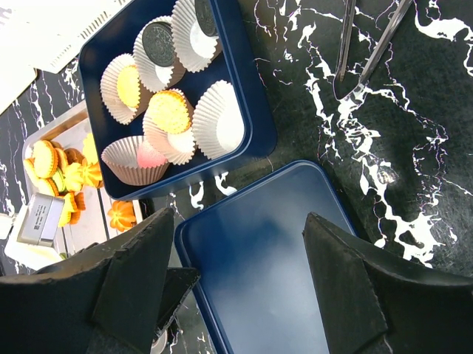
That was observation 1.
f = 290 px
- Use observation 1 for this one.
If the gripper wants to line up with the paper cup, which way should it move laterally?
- Left
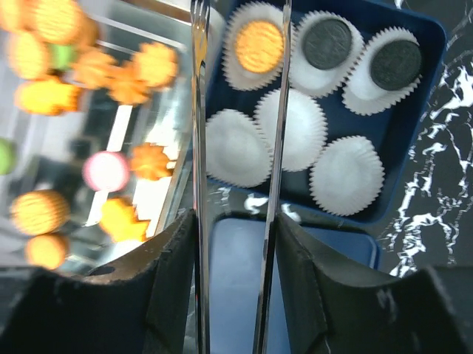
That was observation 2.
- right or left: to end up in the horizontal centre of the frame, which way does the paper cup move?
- Left
